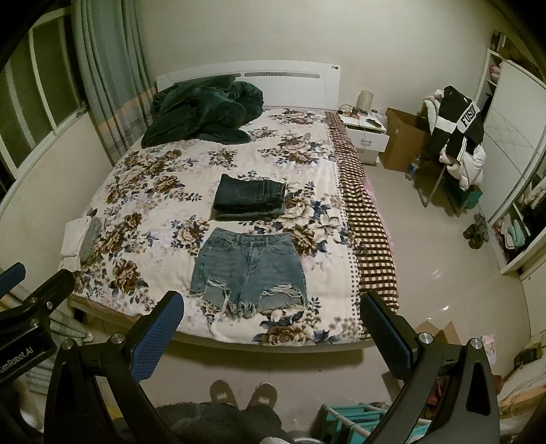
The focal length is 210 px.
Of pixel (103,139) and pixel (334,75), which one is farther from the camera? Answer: Pixel (334,75)
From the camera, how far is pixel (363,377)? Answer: Approximately 856 millimetres
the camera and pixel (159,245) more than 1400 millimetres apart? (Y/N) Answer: N
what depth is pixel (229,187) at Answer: Approximately 906 millimetres
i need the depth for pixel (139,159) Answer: Approximately 1234 millimetres
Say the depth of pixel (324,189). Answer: Approximately 1004 millimetres
